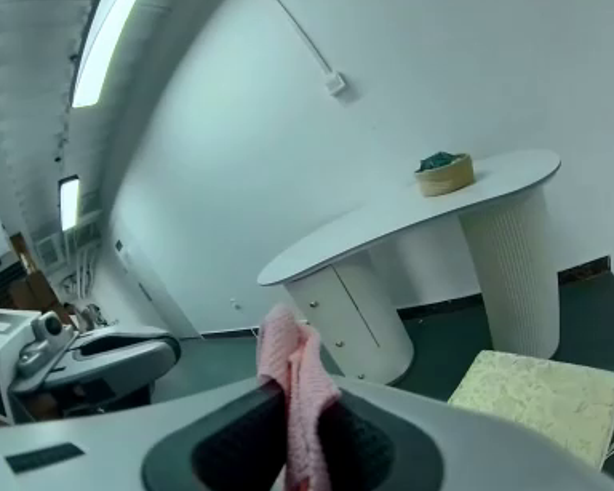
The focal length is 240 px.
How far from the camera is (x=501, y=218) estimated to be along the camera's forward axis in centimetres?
56.3

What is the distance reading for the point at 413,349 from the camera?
44.29 inches

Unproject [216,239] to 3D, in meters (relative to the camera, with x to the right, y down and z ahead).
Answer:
(-0.736, -0.055, 1.876)

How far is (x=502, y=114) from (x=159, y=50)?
2148 mm

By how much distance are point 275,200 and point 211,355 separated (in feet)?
6.429

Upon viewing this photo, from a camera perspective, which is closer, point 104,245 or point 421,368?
point 421,368

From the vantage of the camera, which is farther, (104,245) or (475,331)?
(104,245)

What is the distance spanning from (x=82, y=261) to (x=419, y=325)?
534.8 cm

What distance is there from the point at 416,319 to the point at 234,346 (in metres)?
1.829

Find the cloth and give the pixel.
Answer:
(295, 373)

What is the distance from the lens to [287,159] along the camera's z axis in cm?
130.2

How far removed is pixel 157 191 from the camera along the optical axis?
1975 mm

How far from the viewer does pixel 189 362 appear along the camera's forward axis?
8.275ft

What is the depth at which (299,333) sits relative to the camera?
115mm

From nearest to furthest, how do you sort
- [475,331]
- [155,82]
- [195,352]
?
1. [475,331]
2. [155,82]
3. [195,352]

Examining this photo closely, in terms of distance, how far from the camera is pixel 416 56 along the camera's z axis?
82.2 cm

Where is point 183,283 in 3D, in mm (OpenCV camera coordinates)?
(-1408, 432, 2507)

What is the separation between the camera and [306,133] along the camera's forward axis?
1190 millimetres
